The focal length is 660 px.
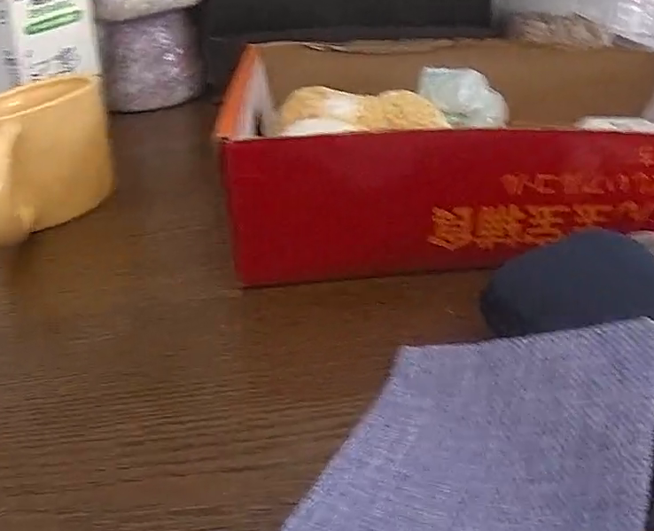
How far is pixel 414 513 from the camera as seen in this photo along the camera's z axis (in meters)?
0.178

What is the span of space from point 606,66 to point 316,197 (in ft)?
1.058

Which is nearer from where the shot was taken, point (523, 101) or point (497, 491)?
point (497, 491)

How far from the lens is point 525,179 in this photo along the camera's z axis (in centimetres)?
27.8

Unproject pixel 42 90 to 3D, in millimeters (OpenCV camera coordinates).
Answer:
(-203, -128, 428)

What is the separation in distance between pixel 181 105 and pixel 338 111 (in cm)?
31.1

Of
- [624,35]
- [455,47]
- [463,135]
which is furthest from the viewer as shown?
[624,35]

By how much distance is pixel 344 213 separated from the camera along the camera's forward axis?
0.282m

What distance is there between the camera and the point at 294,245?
0.950ft

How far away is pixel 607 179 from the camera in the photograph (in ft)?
0.916

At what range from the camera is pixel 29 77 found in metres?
0.517

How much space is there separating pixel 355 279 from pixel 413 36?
0.356 metres

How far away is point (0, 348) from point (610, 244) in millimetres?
268

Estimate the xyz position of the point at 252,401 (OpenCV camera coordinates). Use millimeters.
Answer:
(-28, 48, 235)

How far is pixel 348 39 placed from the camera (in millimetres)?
582

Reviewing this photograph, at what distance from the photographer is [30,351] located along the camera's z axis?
0.911 feet

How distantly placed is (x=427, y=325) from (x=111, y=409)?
0.426 feet

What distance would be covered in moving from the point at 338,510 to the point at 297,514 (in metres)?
0.012

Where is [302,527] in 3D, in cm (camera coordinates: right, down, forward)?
(-0.8, 7.3, 17.6)

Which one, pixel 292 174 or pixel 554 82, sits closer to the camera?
pixel 292 174

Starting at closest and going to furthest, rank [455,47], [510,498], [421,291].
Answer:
[510,498]
[421,291]
[455,47]

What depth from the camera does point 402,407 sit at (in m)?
0.216
